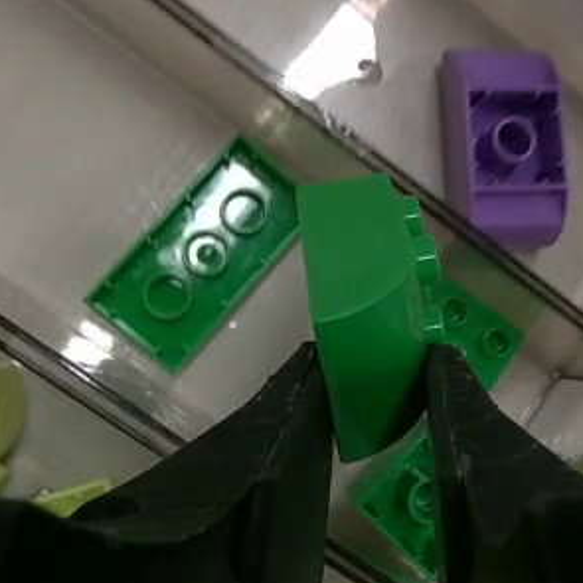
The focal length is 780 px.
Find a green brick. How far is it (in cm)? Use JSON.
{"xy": [198, 263], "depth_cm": 21.6}
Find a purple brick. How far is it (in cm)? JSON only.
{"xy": [502, 95], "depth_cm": 23.0}
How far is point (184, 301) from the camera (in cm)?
21.6
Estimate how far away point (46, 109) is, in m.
0.221
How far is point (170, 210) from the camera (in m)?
0.213
